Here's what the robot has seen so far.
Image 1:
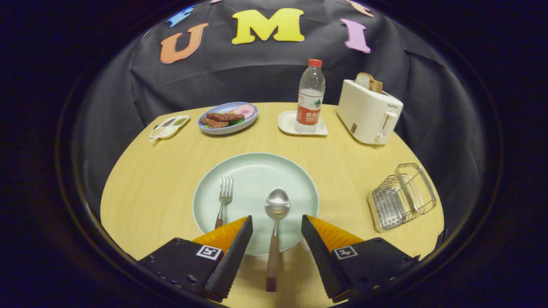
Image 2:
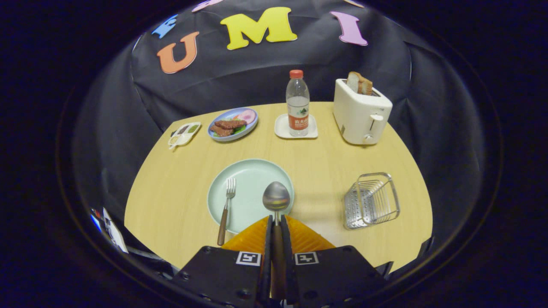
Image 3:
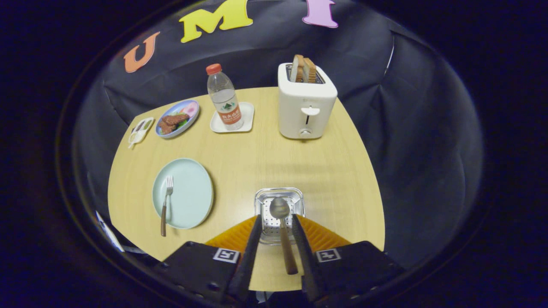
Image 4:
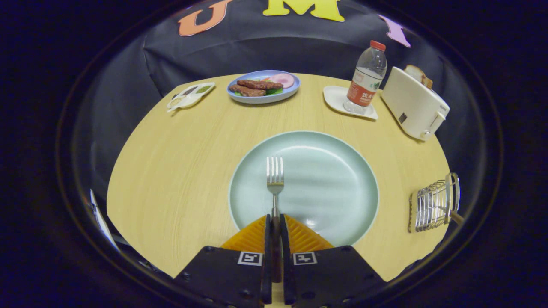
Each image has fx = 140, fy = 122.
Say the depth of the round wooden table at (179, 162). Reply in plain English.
About 221 millimeters.
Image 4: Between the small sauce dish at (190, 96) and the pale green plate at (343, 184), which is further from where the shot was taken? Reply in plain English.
The small sauce dish, I'd say.
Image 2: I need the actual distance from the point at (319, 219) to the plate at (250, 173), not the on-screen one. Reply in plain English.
Somewhere around 210 millimeters.
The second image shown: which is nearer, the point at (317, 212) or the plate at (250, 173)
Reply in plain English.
It looks like the point at (317, 212) is nearer.
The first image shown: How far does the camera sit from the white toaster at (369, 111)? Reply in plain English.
The camera is 265 millimeters from the white toaster at (369, 111).
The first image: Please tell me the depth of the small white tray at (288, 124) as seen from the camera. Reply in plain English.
Roughly 411 millimeters.
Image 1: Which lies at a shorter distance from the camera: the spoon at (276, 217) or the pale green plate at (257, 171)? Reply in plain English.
The spoon, I think.
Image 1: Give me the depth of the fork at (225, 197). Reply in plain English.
218 millimeters, roughly.
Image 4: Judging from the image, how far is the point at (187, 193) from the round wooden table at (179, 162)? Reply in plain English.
I get 80 millimeters.
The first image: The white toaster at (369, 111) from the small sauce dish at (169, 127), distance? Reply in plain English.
Best guess: 659 millimeters.
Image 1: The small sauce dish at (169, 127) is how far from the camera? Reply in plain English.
Roughly 397 millimeters.
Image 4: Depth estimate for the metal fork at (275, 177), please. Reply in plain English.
196 millimeters.
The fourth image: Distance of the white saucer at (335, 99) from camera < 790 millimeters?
yes
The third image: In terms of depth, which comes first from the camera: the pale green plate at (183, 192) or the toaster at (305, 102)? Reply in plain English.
The toaster, by the look of it.
